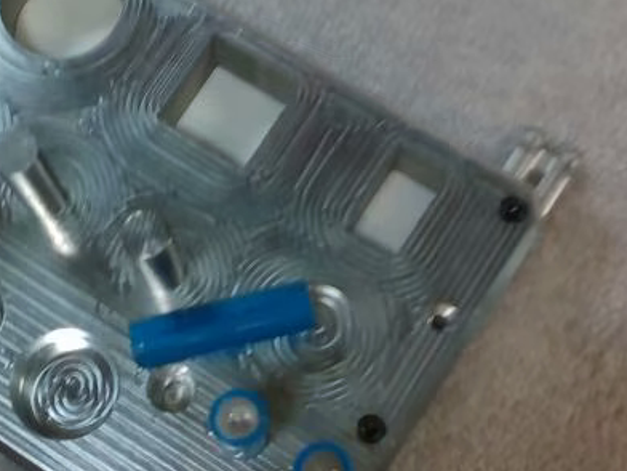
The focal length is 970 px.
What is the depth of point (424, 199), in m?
0.365
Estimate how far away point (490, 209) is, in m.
0.357
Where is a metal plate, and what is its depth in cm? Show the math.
Location: (256, 223)
Edge pixels: (10, 452), (273, 46)
Span in the image = sqrt((273 - 10)^2 + (452 - 46)^2) = 484 px
Physical span: about 18.3 cm
Depth = focal length * physical span / span in the image = 970 * 18.3 / 484 = 36.7 cm
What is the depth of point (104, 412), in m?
0.353
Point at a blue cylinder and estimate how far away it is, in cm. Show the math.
Location: (282, 311)
Edge pixels: (131, 347), (313, 303)
Span in the image = sqrt((313 - 131)^2 + (347 - 303)^2) = 187 px
Physical span: about 6.5 cm
Depth = focal length * physical span / span in the image = 970 * 6.5 / 187 = 33.7 cm
